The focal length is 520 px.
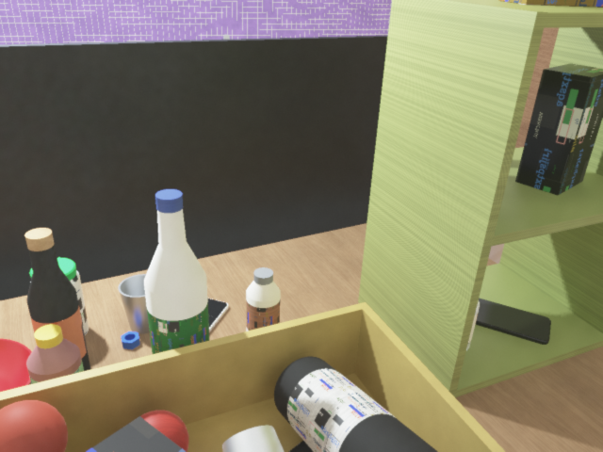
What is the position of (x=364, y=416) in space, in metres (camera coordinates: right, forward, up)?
(0.065, 0.536, -0.198)

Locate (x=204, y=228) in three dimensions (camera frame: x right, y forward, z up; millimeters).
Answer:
(-214, 1148, -5)

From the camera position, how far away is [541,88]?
2.344 ft

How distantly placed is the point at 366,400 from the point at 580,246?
0.530m

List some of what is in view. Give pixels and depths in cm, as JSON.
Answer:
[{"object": "phone", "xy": [513, 321], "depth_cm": 86.8}, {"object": "box", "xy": [562, 128], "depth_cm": 70.8}, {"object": "bottle", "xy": [53, 293], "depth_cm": 65.9}, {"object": "nut", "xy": [130, 340], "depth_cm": 79.8}]

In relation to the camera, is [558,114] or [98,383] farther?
[558,114]

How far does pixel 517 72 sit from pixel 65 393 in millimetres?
596

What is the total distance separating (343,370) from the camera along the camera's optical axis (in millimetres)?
757

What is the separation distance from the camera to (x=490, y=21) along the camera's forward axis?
1.820 feet

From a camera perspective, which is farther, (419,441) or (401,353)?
(401,353)

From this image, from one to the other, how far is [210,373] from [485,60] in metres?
0.493

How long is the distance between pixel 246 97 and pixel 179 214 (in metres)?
0.529

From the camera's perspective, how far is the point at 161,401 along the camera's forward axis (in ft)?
2.096

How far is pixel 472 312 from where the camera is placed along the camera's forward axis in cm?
66.7

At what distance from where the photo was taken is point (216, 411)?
2.248 ft

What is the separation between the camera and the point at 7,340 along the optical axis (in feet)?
2.466

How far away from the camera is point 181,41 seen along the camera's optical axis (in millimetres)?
956

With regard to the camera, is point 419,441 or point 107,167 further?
point 107,167
